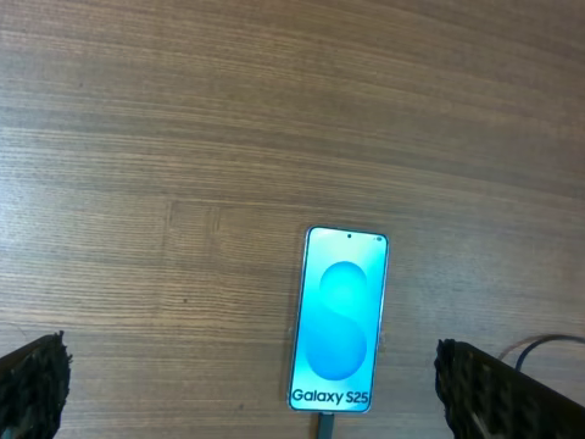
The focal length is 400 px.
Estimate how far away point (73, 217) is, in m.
0.284
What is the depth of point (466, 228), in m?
0.350
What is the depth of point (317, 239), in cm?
31.4
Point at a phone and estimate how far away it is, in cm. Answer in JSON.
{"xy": [347, 254], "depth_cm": 31.7}
